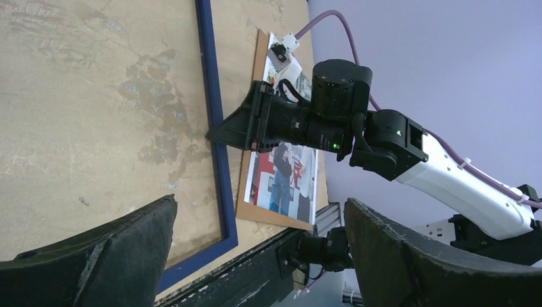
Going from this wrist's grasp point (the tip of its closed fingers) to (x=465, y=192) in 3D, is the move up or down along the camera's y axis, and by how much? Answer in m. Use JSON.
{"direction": "down", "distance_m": 0.023}

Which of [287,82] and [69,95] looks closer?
[69,95]

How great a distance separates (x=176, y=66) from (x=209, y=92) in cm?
6.8

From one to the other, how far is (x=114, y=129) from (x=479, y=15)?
33.94 inches

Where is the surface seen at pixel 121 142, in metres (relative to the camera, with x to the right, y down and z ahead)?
(-0.183, -0.016, 0.325)

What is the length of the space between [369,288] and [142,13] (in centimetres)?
41.1

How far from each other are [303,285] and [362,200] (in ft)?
1.131

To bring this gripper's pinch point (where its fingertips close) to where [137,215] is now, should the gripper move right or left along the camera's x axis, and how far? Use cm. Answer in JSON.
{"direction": "left", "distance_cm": 4.7}

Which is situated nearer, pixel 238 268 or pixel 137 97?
pixel 137 97

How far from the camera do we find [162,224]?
0.126 meters

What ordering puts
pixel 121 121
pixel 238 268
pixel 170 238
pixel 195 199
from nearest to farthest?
1. pixel 170 238
2. pixel 121 121
3. pixel 195 199
4. pixel 238 268

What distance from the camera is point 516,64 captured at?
65.7 centimetres

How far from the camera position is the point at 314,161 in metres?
0.777

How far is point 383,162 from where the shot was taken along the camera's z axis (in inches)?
12.94

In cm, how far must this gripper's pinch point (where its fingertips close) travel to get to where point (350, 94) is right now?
21.2

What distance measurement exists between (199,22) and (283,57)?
0.582ft

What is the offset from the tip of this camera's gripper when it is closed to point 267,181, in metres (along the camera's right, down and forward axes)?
(-0.008, 0.028, 0.423)

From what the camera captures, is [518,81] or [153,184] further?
[518,81]

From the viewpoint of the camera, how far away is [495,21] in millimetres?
675

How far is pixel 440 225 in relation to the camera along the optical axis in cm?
45.9

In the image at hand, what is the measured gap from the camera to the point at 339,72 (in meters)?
0.314

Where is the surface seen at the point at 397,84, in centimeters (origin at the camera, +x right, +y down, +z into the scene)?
(35.7, -20.8, 80.0)

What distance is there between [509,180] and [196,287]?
763 millimetres

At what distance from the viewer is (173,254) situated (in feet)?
1.214

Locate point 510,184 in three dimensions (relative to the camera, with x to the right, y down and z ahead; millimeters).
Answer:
(585, 71, 675)

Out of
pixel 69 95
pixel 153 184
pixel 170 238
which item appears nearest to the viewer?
pixel 170 238

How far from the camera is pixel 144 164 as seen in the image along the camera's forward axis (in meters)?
0.347
